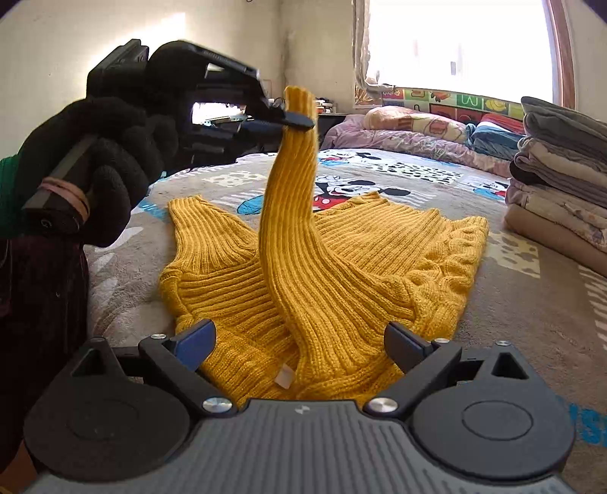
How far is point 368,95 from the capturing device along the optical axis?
5.560 feet

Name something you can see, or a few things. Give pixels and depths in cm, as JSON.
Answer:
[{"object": "yellow ribbed knit sweater", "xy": [379, 250], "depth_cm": 27.4}, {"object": "raised sleeve", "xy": [288, 198], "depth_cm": 22.1}, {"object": "Mickey Mouse blanket", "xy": [531, 304], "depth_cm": 20.8}, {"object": "collar tag", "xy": [285, 376], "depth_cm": 14.7}]

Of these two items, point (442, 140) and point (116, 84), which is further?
point (442, 140)

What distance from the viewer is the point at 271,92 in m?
2.154

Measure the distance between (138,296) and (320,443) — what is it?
25.2 cm

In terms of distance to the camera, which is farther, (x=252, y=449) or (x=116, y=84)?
(x=116, y=84)

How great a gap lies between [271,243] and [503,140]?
1.303 meters

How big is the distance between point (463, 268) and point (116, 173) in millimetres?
280

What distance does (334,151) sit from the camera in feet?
3.952

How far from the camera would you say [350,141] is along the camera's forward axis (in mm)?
1466

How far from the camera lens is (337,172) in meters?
0.736

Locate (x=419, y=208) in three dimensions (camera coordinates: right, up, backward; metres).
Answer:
(0.205, 0.082, -0.451)

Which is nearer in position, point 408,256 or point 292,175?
point 292,175

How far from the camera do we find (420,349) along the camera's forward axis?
9.2 centimetres

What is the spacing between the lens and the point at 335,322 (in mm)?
173

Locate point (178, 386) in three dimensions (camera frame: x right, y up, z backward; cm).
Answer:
(-3.1, -3.3, -6.2)

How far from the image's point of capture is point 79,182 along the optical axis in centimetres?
11.4

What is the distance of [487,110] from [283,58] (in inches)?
70.31
